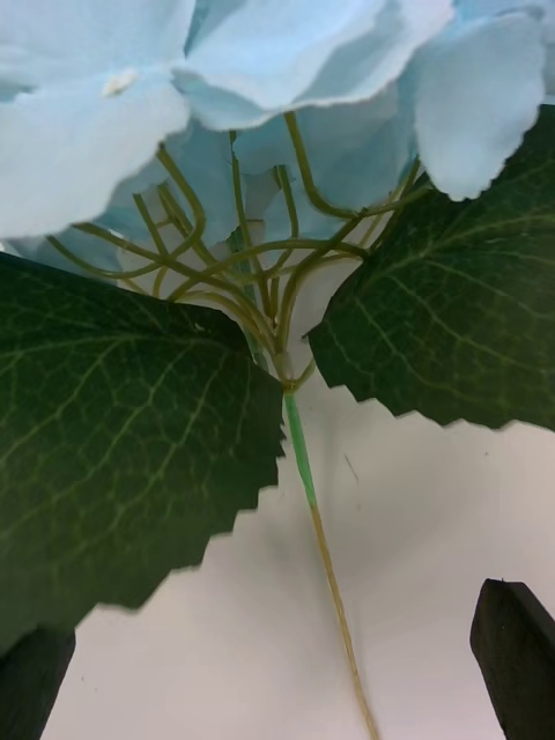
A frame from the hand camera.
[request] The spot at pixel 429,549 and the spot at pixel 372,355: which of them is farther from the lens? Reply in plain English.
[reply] The spot at pixel 429,549 is further away.
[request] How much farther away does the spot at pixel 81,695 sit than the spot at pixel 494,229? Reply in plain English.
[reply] Something like 92 millimeters.
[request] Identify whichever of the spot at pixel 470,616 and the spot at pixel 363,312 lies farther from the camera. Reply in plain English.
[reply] the spot at pixel 470,616
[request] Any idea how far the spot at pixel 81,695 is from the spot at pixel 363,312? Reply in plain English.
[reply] Estimated: 184 millimeters.
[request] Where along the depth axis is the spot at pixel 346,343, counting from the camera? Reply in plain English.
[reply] Depth: 85 millimeters.
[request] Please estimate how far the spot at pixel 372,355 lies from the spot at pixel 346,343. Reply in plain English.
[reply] approx 7 millimeters
